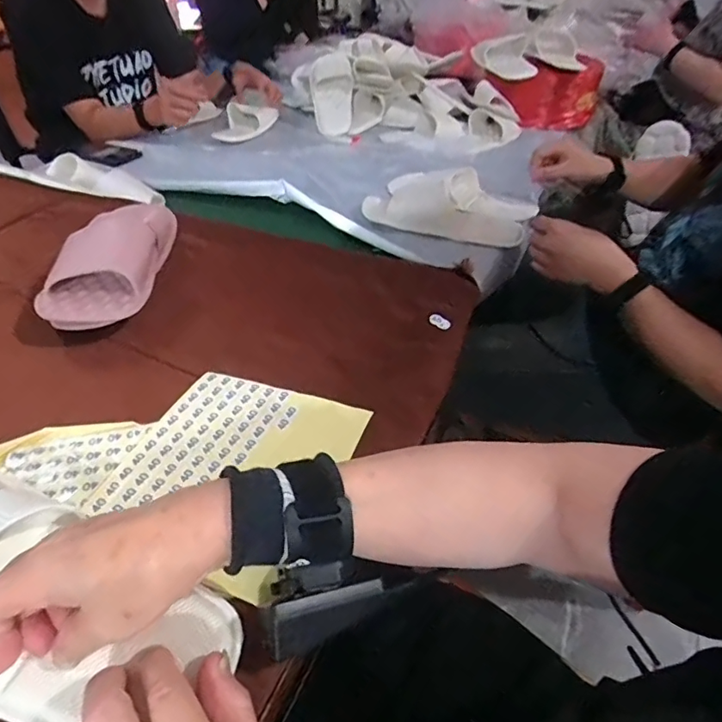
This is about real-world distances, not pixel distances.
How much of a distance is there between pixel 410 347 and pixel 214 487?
272 millimetres

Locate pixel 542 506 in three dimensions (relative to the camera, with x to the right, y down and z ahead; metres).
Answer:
(0.105, 0.084, 0.299)

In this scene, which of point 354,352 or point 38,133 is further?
point 38,133

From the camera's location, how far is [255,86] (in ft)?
4.648

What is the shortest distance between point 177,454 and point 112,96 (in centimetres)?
159.4

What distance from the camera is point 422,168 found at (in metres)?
1.117

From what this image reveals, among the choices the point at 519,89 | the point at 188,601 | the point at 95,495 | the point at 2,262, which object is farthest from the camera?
the point at 519,89

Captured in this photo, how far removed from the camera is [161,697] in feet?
0.763

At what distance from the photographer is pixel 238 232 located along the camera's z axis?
0.653 meters

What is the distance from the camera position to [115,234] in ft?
1.783

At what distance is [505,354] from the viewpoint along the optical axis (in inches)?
32.67

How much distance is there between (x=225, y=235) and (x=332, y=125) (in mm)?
806

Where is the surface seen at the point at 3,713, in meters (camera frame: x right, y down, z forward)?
(-0.183, 0.180, 0.261)

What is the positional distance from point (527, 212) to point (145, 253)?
2.213 ft

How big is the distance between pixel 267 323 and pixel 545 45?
130.1 cm

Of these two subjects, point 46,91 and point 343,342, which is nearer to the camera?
point 343,342

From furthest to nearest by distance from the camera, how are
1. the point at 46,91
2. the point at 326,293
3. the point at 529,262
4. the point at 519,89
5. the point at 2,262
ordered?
the point at 46,91
the point at 519,89
the point at 529,262
the point at 2,262
the point at 326,293

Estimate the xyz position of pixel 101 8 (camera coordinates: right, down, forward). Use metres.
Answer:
(-0.683, -0.930, 1.379)

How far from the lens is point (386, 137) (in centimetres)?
124.7

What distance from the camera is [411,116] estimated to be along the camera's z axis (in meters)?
1.371

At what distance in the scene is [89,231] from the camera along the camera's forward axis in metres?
0.562

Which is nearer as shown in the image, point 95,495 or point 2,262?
point 95,495

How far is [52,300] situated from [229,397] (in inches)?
8.42
